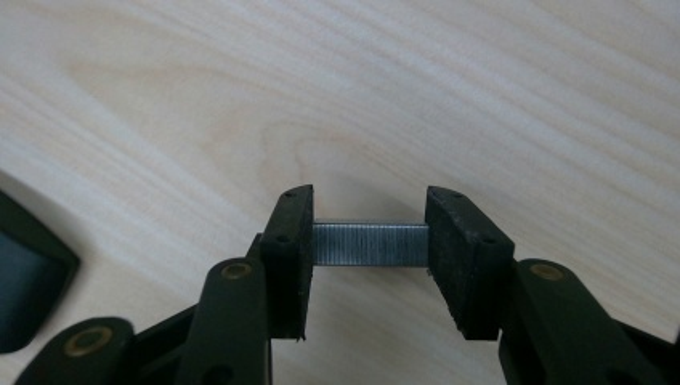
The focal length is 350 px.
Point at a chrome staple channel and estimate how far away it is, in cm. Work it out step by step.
Location: (353, 244)
Edges: (370, 222), (370, 265)
Size in pixels = 265 − 222 = 43 px
Actual size ≈ 1.2 cm
Distance from the camera = focal length × actual size ÷ size in pixels = 350 × 1.2 ÷ 43 = 9.8 cm
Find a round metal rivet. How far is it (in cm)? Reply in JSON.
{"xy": [90, 340], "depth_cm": 5.5}
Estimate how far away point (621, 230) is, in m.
0.121
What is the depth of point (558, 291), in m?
0.063
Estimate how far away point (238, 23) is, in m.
0.123
